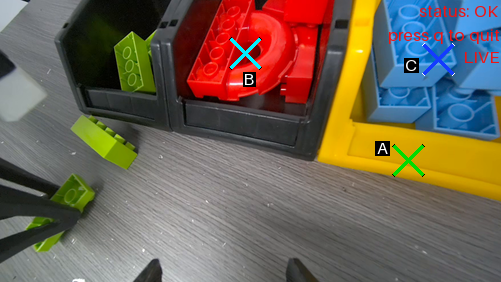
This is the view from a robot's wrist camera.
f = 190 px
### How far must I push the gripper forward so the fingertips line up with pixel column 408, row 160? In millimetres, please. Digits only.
38

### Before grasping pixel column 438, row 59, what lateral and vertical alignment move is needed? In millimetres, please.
137 right and 84 up

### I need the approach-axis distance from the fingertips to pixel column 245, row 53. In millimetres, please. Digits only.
132

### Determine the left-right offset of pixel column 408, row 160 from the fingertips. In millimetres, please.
109 right

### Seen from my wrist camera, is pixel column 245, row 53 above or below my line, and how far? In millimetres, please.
88 up

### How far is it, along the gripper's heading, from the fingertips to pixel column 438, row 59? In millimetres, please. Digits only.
72

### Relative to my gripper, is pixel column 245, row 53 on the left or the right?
right

